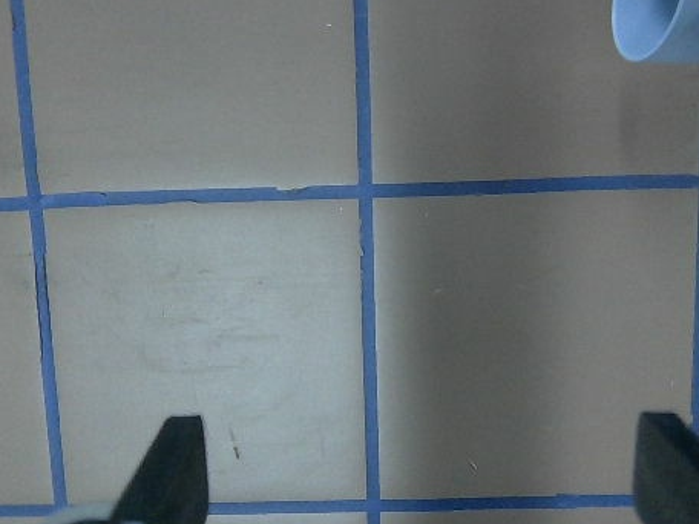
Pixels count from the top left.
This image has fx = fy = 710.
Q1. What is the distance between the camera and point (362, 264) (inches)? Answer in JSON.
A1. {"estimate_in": 20.0}

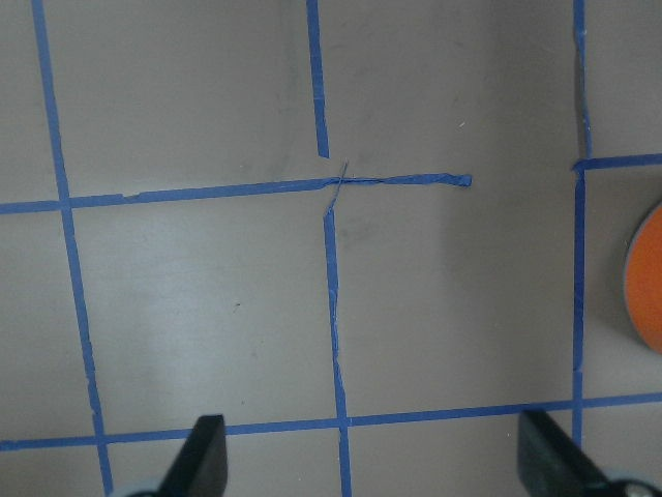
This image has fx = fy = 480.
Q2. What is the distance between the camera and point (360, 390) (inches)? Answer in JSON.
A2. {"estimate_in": 19.1}

